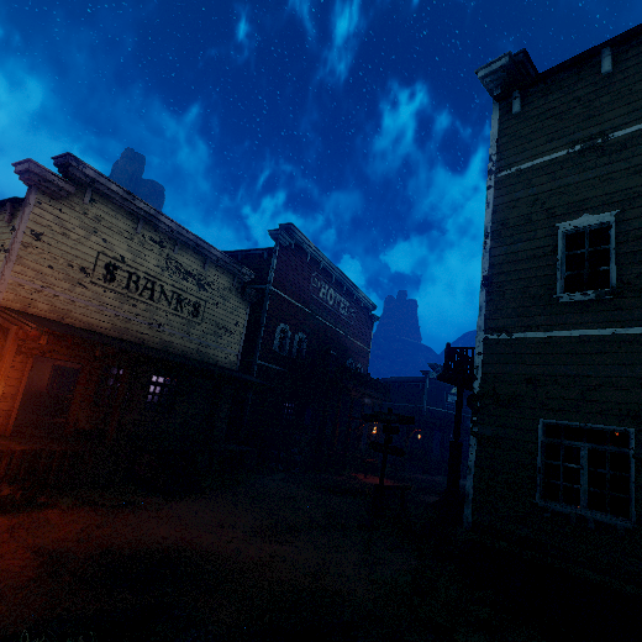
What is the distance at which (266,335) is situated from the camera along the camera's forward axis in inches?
815

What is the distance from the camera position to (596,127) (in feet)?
27.4

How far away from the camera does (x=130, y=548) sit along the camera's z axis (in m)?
6.77

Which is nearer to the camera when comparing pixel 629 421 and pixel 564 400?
pixel 629 421

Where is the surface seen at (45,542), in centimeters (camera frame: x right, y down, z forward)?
(-467, 375, 646)

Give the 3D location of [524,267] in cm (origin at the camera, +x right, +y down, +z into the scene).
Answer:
(433, -113, 861)

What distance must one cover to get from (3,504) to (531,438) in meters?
10.1

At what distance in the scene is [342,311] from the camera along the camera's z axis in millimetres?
29220

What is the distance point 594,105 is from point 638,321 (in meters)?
4.77

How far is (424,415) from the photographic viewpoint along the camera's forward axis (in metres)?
34.0

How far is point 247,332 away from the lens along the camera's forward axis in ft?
67.8

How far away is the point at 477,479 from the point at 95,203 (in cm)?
1305

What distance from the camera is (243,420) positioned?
19218mm

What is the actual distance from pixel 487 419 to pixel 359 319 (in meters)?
24.1

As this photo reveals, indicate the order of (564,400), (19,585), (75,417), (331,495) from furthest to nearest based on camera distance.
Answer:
(331,495) → (75,417) → (564,400) → (19,585)

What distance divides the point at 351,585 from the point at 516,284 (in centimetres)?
678

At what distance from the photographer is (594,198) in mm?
8007

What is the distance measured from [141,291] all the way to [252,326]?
7.49 meters

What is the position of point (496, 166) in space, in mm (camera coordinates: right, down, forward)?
(4243, -3734, 9790)

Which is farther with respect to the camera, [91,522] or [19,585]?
[91,522]

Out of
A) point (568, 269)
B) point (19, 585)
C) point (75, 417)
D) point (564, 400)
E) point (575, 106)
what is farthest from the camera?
point (568, 269)

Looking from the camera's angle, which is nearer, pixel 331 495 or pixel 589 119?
pixel 589 119

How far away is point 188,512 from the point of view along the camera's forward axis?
30.9ft
